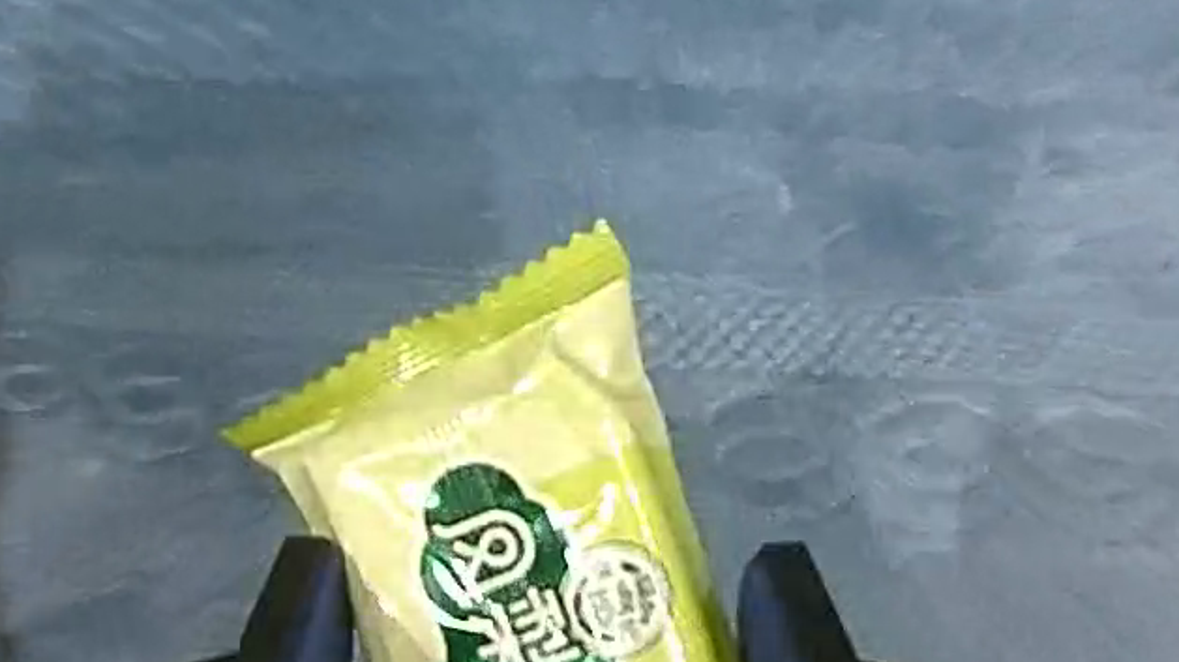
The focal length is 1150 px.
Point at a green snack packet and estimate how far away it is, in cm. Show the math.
Location: (482, 456)
Edges: (362, 634), (698, 542)
Size in the image = √((698 - 362)² + (634 - 542)²) = 348 px
Physical size ≈ 3.7 cm
Distance = focal length · physical size / size in the image = 1150 · 3.7 / 348 = 12.2 cm
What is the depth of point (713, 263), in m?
0.215
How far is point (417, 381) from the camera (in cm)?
12.6
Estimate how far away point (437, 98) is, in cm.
23.7
